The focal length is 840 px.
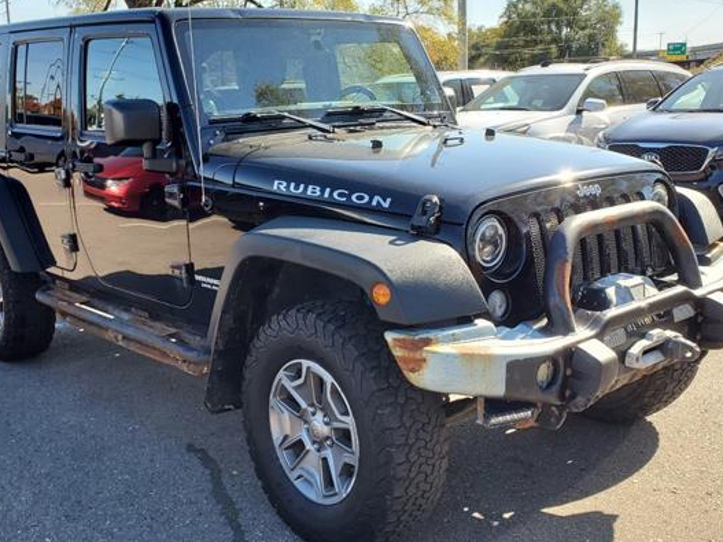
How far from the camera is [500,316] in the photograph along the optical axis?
9.83 ft

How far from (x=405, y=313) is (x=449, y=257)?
273 mm

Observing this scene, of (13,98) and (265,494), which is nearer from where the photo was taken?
(265,494)

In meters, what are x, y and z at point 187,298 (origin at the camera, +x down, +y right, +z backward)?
(0.12, -0.79, -3.75)

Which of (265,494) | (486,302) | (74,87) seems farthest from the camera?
(74,87)

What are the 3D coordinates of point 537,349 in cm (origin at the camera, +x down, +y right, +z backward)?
(25, 55, -266)

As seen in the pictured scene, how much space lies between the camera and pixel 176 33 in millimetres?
3656

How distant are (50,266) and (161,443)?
4.56 feet

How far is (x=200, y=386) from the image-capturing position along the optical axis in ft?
16.0

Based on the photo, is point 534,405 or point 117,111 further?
point 117,111

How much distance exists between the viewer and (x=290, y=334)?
9.82 ft

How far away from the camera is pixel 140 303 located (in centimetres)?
412

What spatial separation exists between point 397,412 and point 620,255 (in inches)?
45.5

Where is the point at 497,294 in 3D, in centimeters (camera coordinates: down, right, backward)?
(8, 48, -297)

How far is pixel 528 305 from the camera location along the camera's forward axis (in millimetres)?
3047

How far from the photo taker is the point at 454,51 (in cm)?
2767

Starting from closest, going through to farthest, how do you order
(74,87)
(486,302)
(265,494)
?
(486,302) → (265,494) → (74,87)

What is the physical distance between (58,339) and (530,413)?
400 cm

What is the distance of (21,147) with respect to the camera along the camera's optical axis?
4.72 m

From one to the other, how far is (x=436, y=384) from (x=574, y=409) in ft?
1.76

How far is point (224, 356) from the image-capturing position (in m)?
3.40

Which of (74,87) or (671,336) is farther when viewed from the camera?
(74,87)

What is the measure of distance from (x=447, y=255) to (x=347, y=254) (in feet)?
1.07
